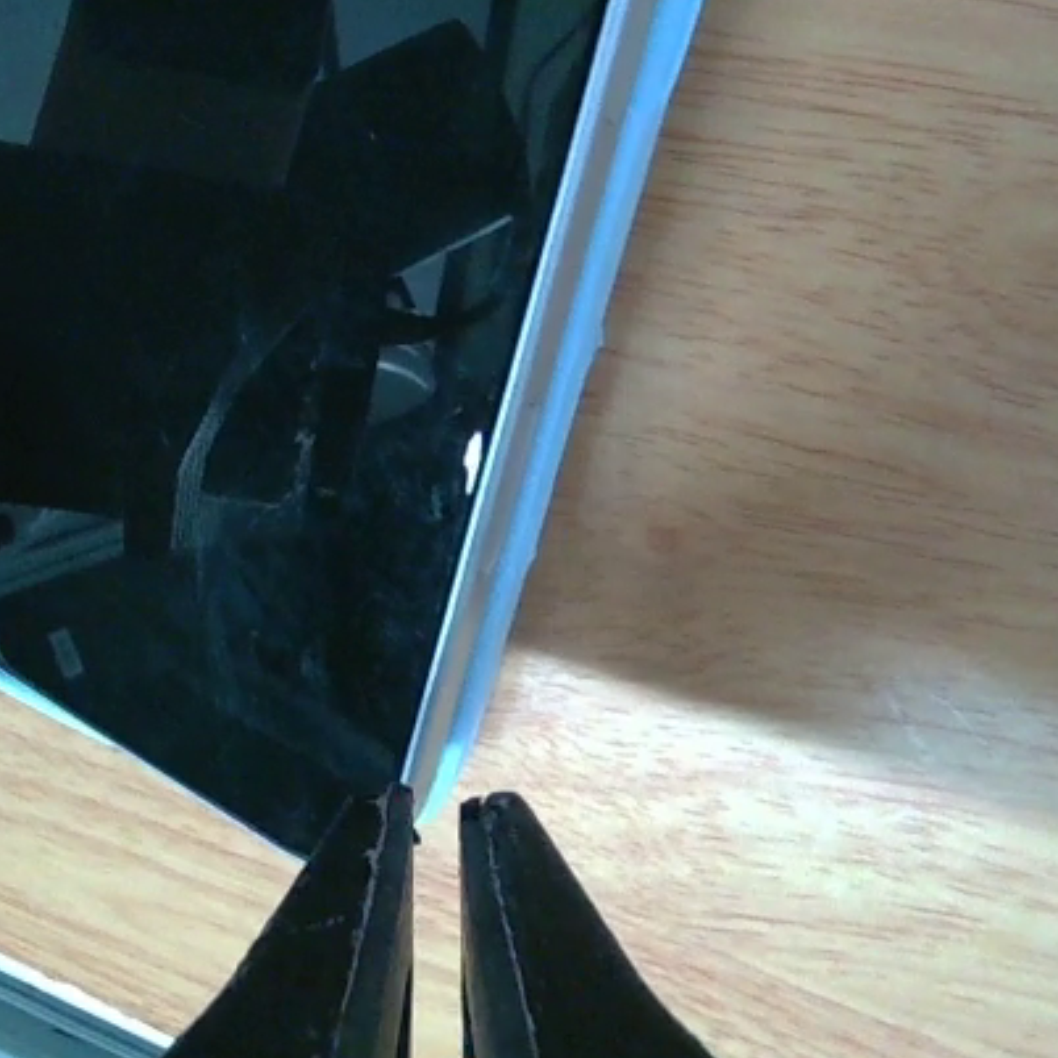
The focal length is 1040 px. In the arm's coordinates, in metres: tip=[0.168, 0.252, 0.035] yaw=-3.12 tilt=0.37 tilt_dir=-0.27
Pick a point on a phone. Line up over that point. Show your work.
Phone: at (275, 143)
Where the gripper would land: (520, 695)
Offset right in the picture ≈ -0.021 m
Offset up in the picture ≈ 0.061 m
Picture right, in the arm's axes = (cos(yaw), sin(yaw)) = (cos(-3.12), sin(-3.12)) = (-1.000, -0.022)
Picture up, in the arm's axes = (-sin(yaw), cos(yaw)) = (0.022, -1.000)
Move = offset right × picture right + offset up × picture up = -0.021 × (-1.000, -0.022) + 0.061 × (0.022, -1.000) = (0.022, -0.061) m
Goal = tip + move = (0.168, 0.252) + (0.022, -0.061) = (0.190, 0.191) m
Distance to move = √(0.022² + (-0.061)²) = 0.065 m
Lined up before the move (within 0.02 m)? 0.065 ≥ 0.02, so no
